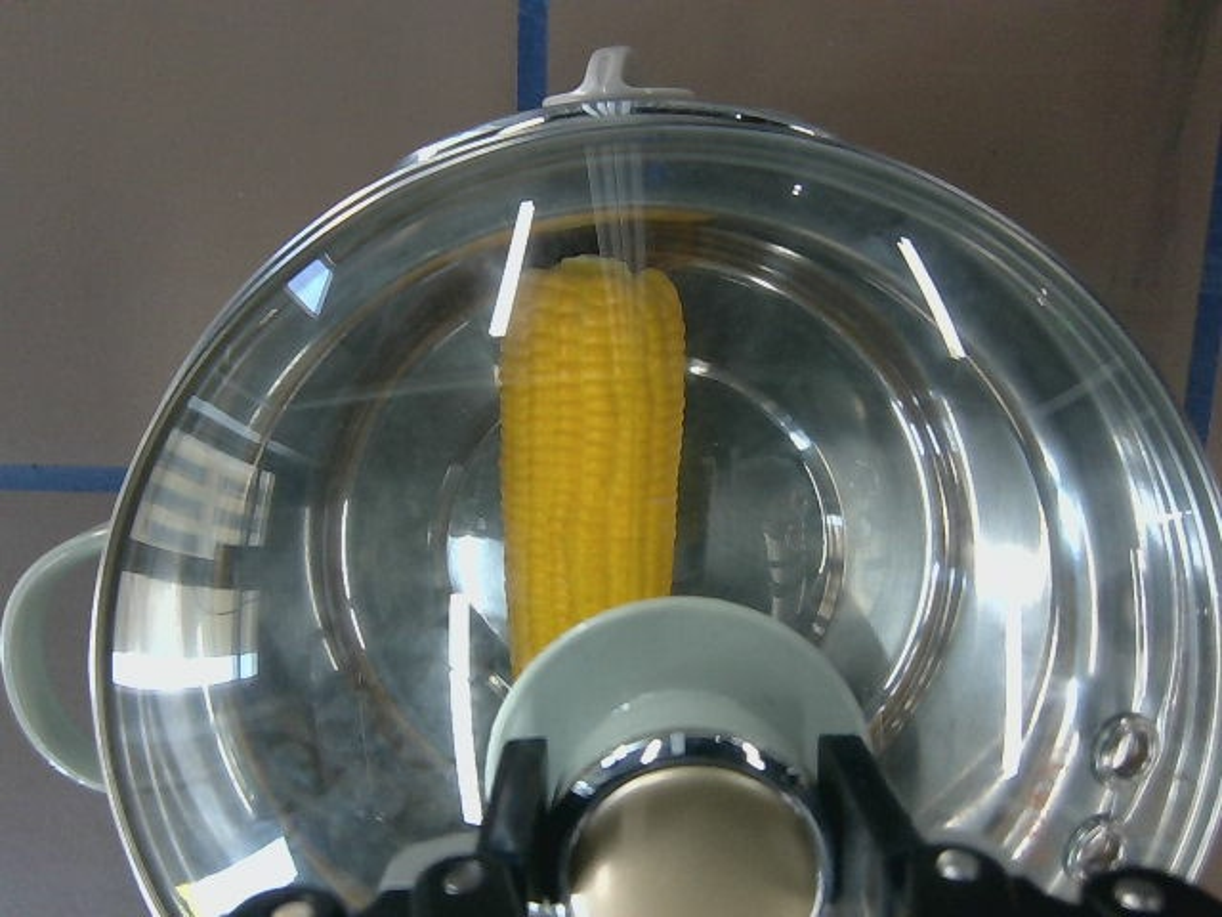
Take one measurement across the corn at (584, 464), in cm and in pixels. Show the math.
Physical span ≈ 4.8 cm
Endpoints: (503, 464), (676, 464)
Span in pixels = 676 − 503 = 173 px
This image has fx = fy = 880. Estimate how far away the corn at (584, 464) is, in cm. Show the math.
Depth = focal length × physical span ÷ span in pixels = 880 × 4.8 ÷ 173 = 24.4 cm
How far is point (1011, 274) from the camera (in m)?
0.179
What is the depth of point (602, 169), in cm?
19.3
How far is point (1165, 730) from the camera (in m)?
0.192
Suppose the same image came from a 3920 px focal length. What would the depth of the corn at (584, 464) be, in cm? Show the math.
Depth = focal length × physical span ÷ span in pixels = 3920 × 4.8 ÷ 173 = 108.8 cm
